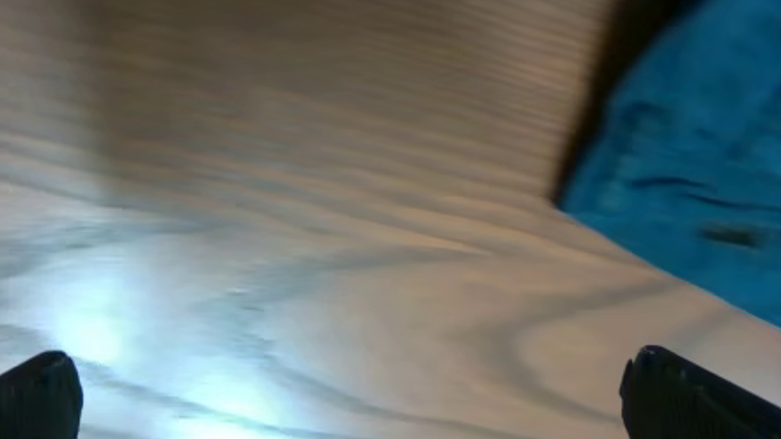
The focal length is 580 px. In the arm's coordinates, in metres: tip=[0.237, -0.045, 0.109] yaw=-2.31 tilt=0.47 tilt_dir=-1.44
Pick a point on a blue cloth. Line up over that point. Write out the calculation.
Blue cloth: pixel (744, 181)
Spot straight below the gripper: (246, 235)
Offset right in the picture: about 0.224 m
Offset up in the picture: about 0.017 m
Picture right, in the arm's axes = (cos(yaw), sin(yaw)) = (cos(-2.31), sin(-2.31)) = (-0.674, -0.739)
Picture up, in the arm's axes = (-sin(yaw), cos(yaw)) = (0.739, -0.674)
Move = offset right * picture right + offset up * picture up = 0.224 * (-0.674, -0.739) + 0.017 * (0.739, -0.674) = (-0.138, -0.177) m
Target = tip + move = (0.237, -0.045) + (-0.138, -0.177) = (0.099, -0.222) m
Length of the move = sqrt((-0.138)^2 + (-0.177)^2) = 0.224 m
Lined up to begin with (within 0.02 m)? 0.224 >= 0.02, so no
